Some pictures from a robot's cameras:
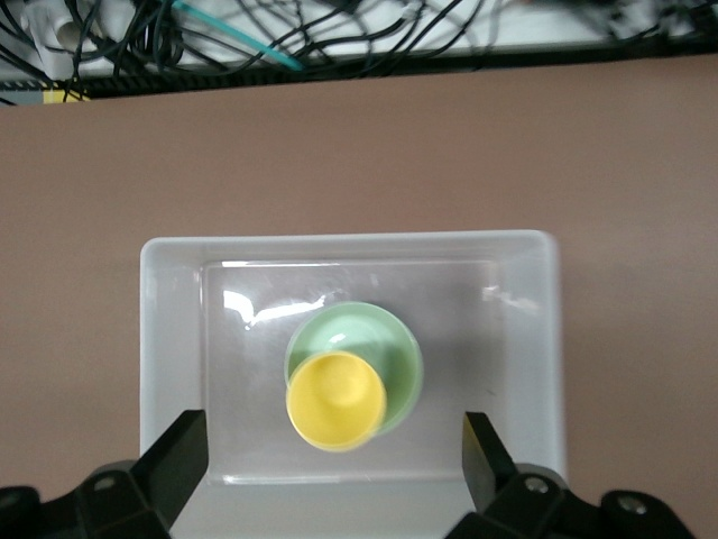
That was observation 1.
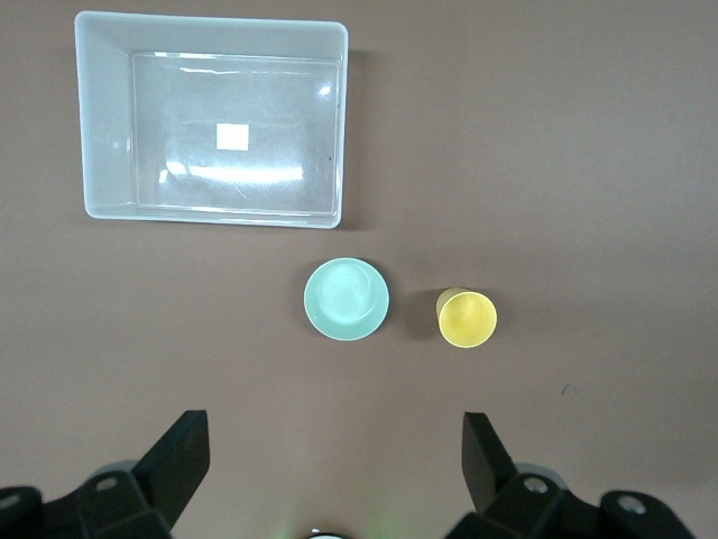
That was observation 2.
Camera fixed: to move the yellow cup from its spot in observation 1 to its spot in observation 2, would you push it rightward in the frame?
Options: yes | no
yes
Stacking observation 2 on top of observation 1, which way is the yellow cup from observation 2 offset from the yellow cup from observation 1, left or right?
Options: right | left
right
